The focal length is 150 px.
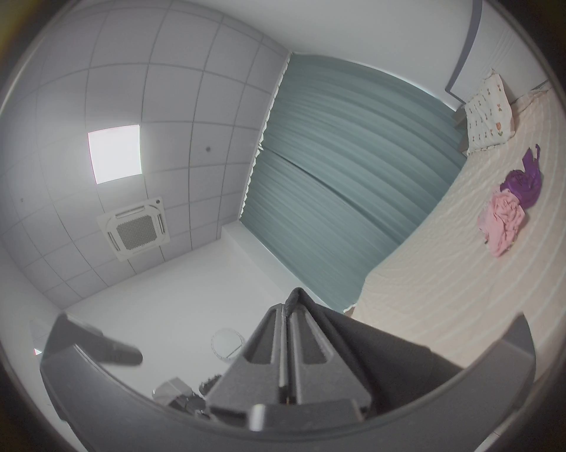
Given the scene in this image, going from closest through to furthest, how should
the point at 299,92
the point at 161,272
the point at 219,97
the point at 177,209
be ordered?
1. the point at 219,97
2. the point at 299,92
3. the point at 177,209
4. the point at 161,272

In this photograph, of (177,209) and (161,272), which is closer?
(177,209)

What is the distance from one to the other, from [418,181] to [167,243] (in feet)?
12.18

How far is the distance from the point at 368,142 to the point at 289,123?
1.17m

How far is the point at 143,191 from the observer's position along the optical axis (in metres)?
1.49

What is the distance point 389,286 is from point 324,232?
1320mm

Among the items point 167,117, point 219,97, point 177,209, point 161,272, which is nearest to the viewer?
point 167,117

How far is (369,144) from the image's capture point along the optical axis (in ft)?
4.81

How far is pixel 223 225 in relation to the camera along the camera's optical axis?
324.0 cm

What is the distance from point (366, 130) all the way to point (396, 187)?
0.73m

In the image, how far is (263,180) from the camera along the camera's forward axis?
2673mm

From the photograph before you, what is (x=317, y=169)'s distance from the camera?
197.9cm

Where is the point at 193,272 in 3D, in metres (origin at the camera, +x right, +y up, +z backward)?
(-1.689, -0.857, -2.585)

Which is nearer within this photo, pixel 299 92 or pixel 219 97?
pixel 219 97

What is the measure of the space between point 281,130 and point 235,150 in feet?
2.56

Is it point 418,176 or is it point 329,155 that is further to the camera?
point 329,155

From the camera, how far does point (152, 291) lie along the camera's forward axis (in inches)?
79.32

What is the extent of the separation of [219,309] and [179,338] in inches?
31.88

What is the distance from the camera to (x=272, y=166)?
2.44 m

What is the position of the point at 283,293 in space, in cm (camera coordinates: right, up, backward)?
(1.8, -117.7, -255.4)

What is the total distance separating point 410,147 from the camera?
1196mm

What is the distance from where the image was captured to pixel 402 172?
1.34 m

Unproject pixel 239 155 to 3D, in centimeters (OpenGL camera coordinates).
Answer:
(-72.0, 119.6, -234.9)
